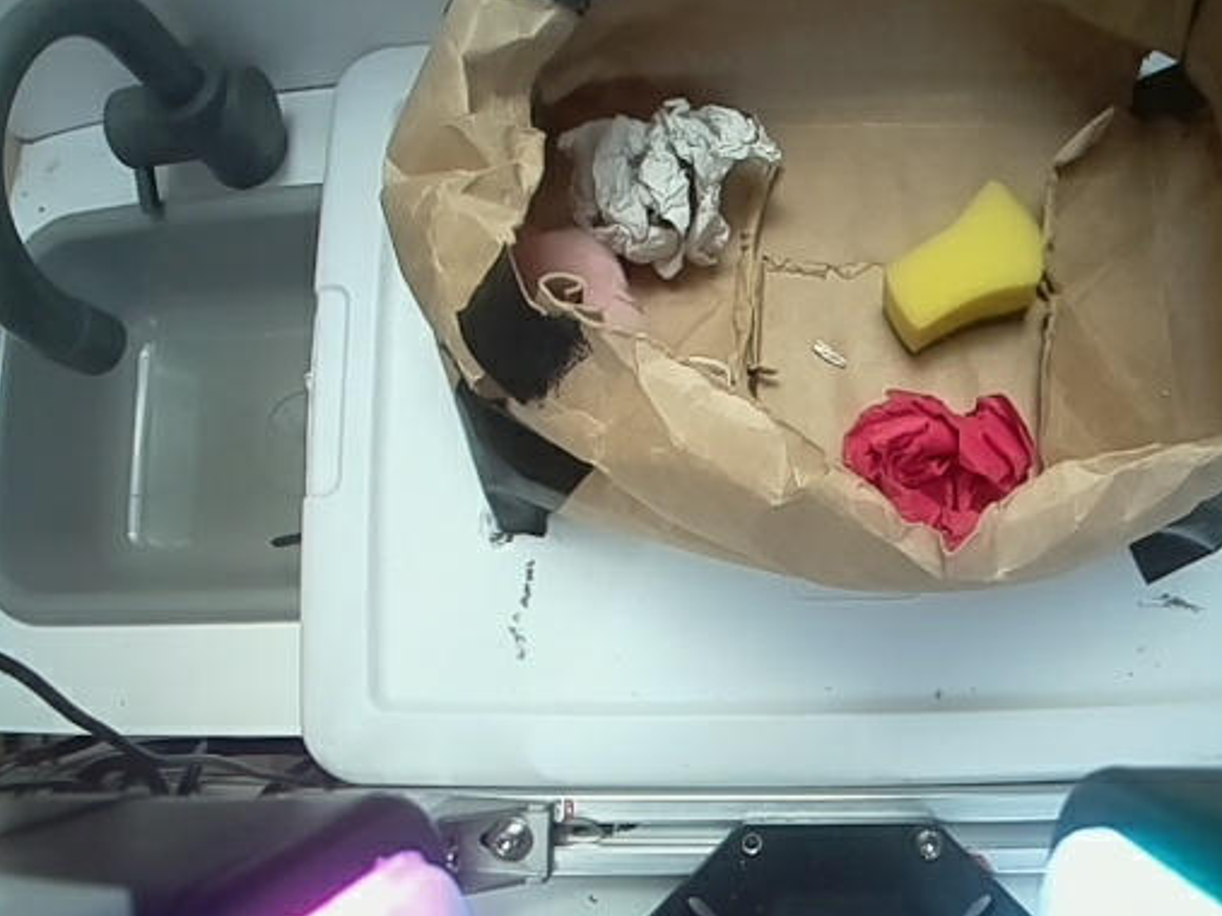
the sponge, width
Give it in cm.
Answer: Close to 3.6 centimetres.
What's the span of the sponge along its longest direction, in cm?
Answer: It comes to about 5.9 centimetres.
What's the straight distance from the red wad seen at x=943, y=459 over to the dark faucet seen at x=116, y=119, in cm?
Answer: I get 34.4 centimetres.
At what distance from the camera does the paper ball appear, in cm?
Answer: It's 25.8 centimetres away.
